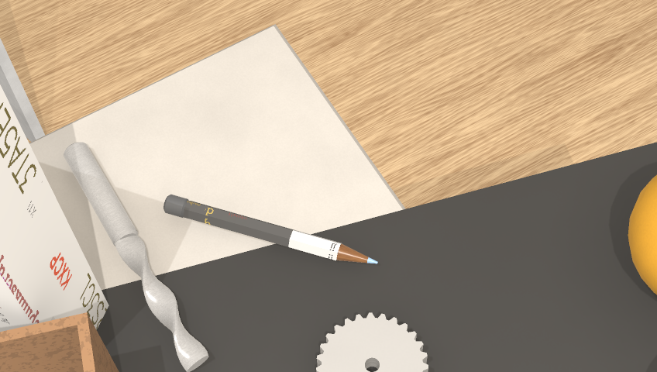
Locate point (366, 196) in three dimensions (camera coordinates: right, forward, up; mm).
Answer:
(17, 537, -5)

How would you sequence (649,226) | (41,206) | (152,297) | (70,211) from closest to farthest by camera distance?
1. (41,206)
2. (649,226)
3. (152,297)
4. (70,211)

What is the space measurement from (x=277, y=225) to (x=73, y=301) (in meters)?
0.104

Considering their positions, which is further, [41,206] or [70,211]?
[70,211]

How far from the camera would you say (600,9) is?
5.389 ft

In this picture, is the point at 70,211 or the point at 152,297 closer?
the point at 152,297

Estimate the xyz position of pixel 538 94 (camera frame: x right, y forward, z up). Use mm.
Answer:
(286, 1577, 125)

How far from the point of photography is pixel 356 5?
165.9 cm

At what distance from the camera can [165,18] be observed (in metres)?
1.657

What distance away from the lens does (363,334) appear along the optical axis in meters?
0.492

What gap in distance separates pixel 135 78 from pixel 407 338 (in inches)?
46.31

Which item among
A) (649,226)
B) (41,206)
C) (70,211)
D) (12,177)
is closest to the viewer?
(12,177)

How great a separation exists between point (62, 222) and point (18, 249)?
0.032m

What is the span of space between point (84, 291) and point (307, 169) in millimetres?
123

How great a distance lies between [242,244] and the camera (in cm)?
52.7

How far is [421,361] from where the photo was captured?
1.594ft

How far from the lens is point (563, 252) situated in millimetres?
520

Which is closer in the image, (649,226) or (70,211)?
(649,226)

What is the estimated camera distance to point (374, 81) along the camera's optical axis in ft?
5.230

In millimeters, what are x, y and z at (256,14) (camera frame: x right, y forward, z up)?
(-102, 1656, 245)

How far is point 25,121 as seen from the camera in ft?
4.885

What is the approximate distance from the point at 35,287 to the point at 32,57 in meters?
1.256

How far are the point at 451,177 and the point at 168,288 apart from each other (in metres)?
1.034
